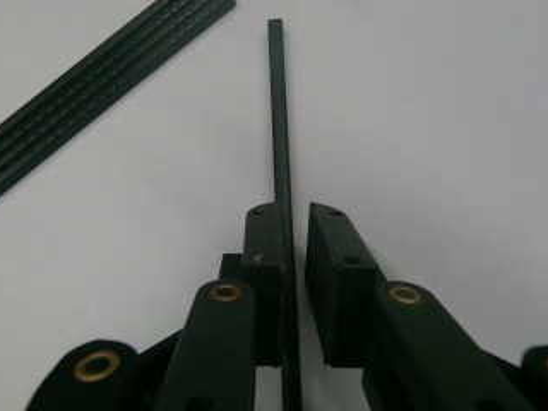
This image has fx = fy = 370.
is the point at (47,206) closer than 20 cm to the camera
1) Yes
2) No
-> 1)
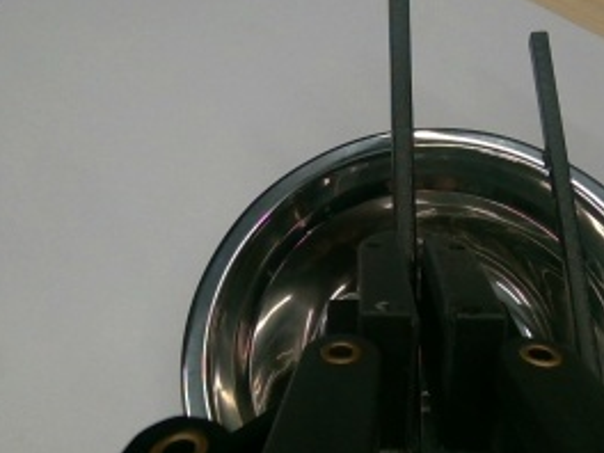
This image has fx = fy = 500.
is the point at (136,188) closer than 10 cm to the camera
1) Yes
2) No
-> 2)
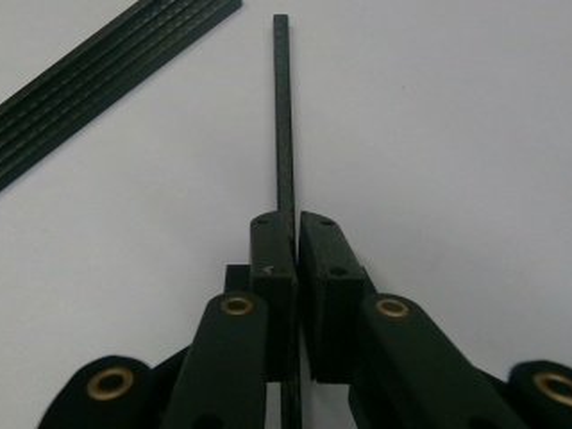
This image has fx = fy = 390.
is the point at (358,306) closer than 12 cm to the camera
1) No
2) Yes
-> 2)
